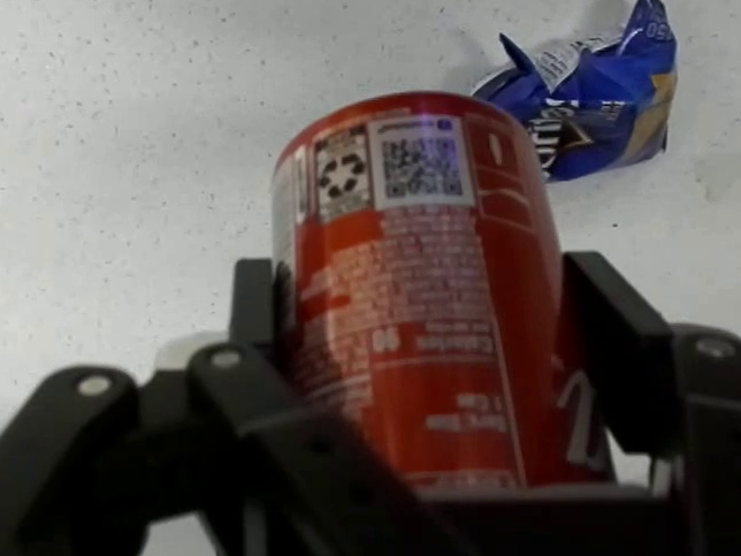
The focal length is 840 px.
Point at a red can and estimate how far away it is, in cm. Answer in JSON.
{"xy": [418, 259], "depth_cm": 14.2}
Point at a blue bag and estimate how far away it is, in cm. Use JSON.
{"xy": [591, 96], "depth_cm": 42.1}
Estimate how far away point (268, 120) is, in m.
0.49
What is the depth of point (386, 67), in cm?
47.7
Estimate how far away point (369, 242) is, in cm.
14.7
